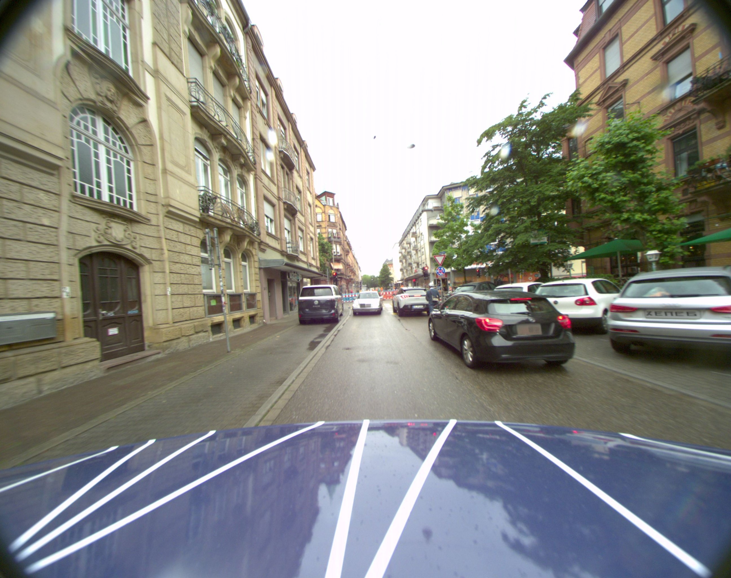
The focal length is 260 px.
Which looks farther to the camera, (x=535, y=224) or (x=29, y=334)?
(x=535, y=224)

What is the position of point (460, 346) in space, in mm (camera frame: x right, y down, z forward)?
(1872, 1090, 5162)

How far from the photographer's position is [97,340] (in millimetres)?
5639

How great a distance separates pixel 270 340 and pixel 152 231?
15.2ft

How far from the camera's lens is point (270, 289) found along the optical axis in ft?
48.8

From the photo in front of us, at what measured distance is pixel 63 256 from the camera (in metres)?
4.86

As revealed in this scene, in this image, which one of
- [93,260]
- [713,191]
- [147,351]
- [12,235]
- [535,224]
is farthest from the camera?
[535,224]

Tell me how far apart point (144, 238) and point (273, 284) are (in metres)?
8.30

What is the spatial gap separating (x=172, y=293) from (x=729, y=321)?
11.4 meters

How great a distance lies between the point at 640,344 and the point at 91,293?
35.3ft

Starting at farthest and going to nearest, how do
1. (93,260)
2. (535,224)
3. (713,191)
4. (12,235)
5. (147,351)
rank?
(535,224) → (713,191) → (147,351) → (93,260) → (12,235)

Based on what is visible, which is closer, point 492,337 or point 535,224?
point 492,337

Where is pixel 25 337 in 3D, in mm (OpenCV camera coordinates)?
(-5492, 736, 4126)

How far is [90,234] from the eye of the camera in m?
5.36

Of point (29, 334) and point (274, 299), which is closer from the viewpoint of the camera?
point (29, 334)

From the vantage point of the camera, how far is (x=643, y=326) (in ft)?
14.7

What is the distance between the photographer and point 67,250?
4.94m

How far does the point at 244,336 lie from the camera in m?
10.5

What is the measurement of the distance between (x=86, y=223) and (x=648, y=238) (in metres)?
17.6

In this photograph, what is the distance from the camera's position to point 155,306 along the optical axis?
6.87 meters

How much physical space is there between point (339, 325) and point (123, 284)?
311 inches

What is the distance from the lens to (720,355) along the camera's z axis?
3.80m

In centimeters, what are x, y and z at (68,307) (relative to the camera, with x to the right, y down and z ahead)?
(-568, 30, 489)
